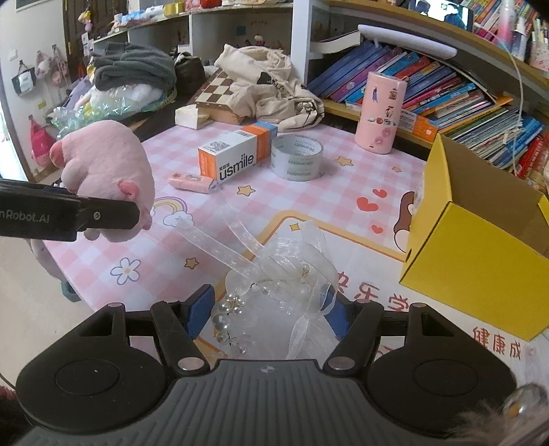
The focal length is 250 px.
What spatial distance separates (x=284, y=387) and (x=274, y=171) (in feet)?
1.224

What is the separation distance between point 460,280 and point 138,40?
4.229 feet

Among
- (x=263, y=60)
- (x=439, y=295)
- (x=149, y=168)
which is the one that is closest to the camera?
(x=149, y=168)

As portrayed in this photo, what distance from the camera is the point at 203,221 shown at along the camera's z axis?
31.8 cm

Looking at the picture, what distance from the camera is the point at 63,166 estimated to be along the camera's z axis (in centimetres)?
14.8

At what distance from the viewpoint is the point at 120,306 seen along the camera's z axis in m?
0.079

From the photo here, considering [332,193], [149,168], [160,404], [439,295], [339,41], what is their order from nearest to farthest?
[160,404] → [149,168] → [439,295] → [332,193] → [339,41]

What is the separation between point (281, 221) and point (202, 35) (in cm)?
77.9

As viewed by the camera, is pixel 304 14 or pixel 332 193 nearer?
pixel 332 193

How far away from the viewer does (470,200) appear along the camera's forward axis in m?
0.324

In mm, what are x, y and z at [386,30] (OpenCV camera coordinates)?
(246, -401, 357)

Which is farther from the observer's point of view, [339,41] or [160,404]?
[339,41]

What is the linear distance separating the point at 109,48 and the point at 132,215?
23.67 inches

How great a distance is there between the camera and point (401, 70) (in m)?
0.466

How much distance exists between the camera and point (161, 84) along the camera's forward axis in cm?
52.7

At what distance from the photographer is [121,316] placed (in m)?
0.072

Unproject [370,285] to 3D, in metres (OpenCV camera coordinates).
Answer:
(0.113, 0.061, 0.255)

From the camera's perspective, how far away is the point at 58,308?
92.0 centimetres

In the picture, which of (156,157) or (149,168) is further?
(156,157)

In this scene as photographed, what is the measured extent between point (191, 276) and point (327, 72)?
0.605 m

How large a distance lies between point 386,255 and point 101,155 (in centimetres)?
31.0

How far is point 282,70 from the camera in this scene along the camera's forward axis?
50.3cm

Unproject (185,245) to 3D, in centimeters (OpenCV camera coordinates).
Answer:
(-9.3, 1.9, 28.8)
